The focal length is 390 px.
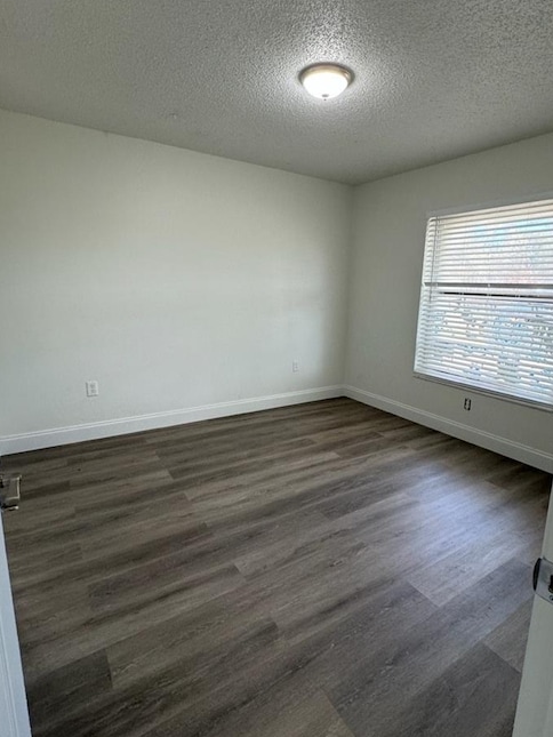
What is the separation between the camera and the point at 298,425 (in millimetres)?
3906

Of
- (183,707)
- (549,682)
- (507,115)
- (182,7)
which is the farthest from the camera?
(507,115)

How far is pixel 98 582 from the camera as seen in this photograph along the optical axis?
6.35ft

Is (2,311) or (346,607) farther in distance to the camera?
(2,311)

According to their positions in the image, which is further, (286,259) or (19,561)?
(286,259)

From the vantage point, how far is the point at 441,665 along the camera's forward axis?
4.85 feet

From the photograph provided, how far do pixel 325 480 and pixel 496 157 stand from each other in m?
2.91

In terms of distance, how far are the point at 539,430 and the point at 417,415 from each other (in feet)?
3.86

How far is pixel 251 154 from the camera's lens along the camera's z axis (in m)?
3.57

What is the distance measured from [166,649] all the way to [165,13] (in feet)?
8.71

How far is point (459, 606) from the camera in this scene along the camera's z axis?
5.72ft

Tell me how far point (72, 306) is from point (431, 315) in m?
3.21

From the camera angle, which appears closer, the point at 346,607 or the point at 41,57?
the point at 346,607

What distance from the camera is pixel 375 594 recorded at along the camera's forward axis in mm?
1805

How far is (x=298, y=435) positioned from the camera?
12.0ft

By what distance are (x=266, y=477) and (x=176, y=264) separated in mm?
2077

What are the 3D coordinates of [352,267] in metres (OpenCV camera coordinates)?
(0.93, -1.21, 4.62)

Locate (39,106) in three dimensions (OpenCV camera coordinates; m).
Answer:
(-1.61, -1.80, 2.77)

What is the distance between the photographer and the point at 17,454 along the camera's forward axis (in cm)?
326

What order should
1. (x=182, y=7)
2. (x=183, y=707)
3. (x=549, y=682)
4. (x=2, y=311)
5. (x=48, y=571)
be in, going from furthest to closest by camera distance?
(x=2, y=311)
(x=48, y=571)
(x=182, y=7)
(x=183, y=707)
(x=549, y=682)

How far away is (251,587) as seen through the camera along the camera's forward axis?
186cm

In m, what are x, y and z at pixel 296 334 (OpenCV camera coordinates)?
(0.25, -0.40, 4.45)

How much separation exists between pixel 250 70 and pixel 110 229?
1780mm
